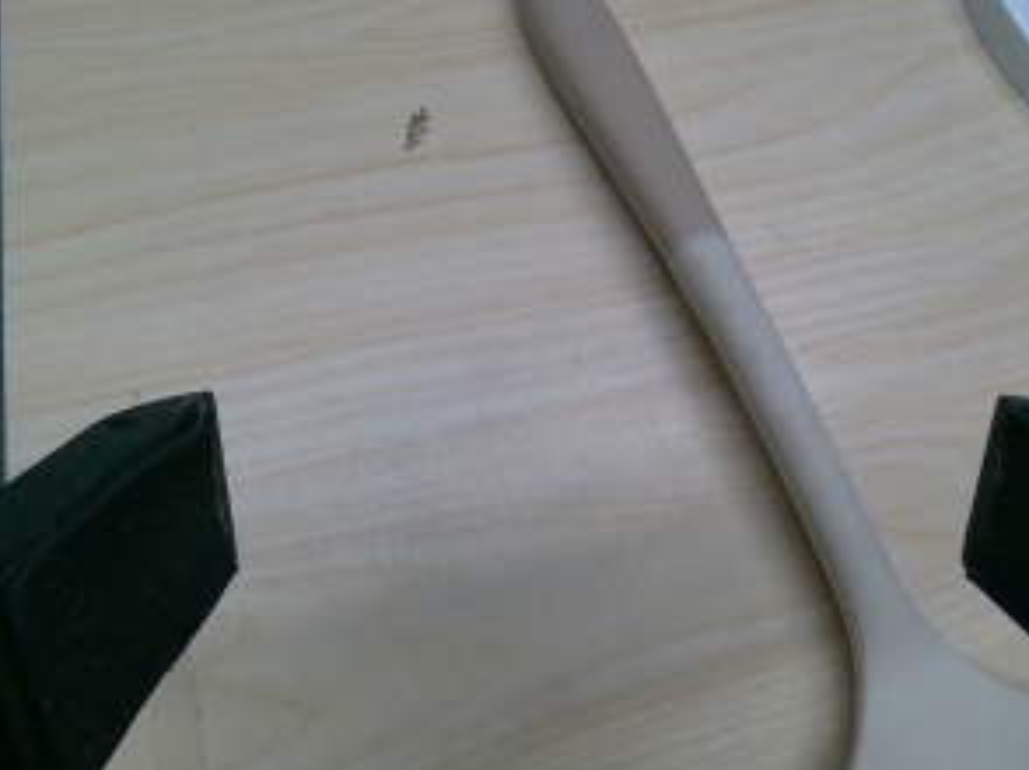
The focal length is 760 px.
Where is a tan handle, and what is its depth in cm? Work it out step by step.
Location: (575, 33)
Edge pixels: (584, 134), (655, 95)
Apparent span = √((655 - 584)² + (134 - 95)²) = 81 px
Actual span ≈ 2.1 cm
Depth = focal length × actual span / apparent span = 760 × 2.1 / 81 = 19.7 cm
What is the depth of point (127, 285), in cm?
18.8
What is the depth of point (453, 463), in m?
0.17
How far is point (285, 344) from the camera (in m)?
0.18
